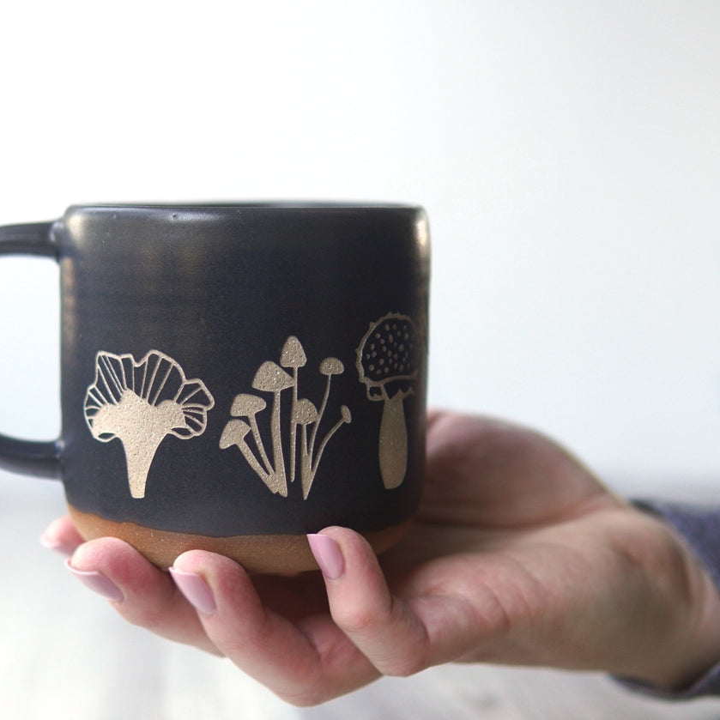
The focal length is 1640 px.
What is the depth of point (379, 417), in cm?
38.7
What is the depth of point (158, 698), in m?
0.493
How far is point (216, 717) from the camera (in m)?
0.474
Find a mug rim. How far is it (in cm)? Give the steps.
Pixel: (258, 205)
Edge pixels: (69, 208), (420, 208)
Span in the image = 420 − 69 = 351 px
Physical span ≈ 8.2 cm
Distance from the camera = focal length × physical span ÷ span in the image = 1640 × 8.2 ÷ 351 = 38.3 cm
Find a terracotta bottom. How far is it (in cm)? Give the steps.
Pixel: (232, 547)
Edge pixels: (79, 531), (393, 545)
Span in the image = √((393 − 79)² + (545 − 531)²) = 314 px
Physical span ≈ 7.5 cm
Distance from the camera = focal length × physical span ÷ span in the image = 1640 × 7.5 ÷ 314 = 39.2 cm
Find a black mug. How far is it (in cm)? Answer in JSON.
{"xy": [220, 373], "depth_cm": 37.4}
